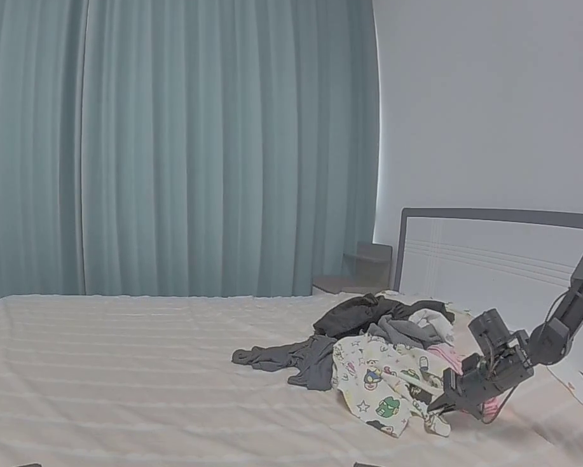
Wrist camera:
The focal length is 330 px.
please estimate depth for the point at (150,259)
(in feet) 5.3
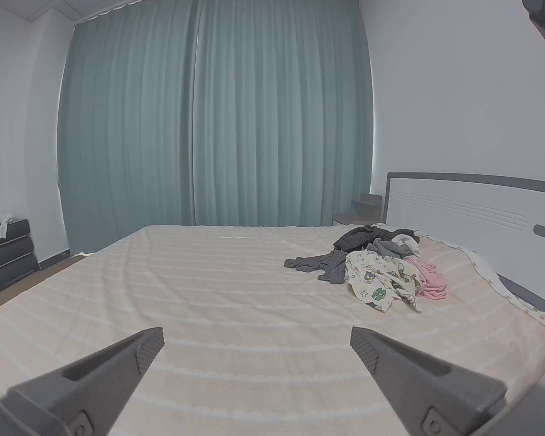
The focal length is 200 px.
please estimate depth for the point at (236,414)
(in feet) 0.7
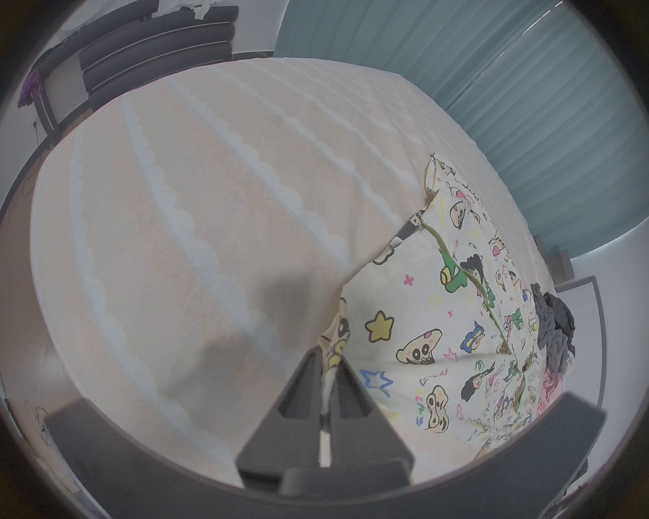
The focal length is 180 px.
please estimate depth for the point at (394,150)
(in feet) 0.7
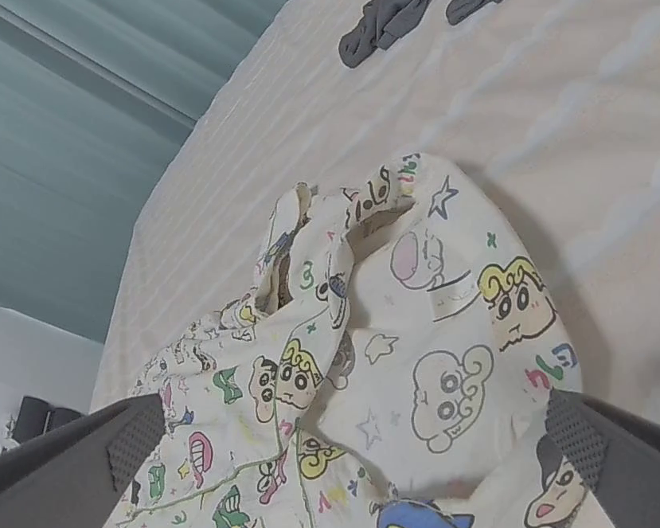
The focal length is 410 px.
please estimate depth for the point at (574,408)
(in feet) 0.3
